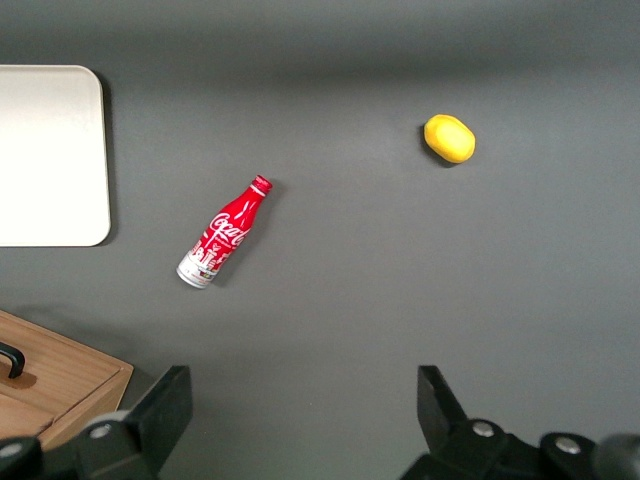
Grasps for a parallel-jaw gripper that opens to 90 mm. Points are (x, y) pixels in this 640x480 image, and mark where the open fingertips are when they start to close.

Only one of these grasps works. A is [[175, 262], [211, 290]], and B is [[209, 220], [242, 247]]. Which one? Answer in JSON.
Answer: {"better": "B", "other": "off_balance"}

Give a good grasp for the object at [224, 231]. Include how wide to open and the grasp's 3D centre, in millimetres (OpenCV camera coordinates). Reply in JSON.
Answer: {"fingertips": [[209, 215], [247, 244]], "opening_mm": 72, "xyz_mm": [-146, -16, 587]}

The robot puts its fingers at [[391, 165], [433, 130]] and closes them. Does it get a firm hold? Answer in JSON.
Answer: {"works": false, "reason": "finger_hits_object"}

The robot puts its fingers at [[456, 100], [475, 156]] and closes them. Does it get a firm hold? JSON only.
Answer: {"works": false, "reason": "slips"}

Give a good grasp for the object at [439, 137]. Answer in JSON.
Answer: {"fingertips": [[437, 112], [458, 166]]}

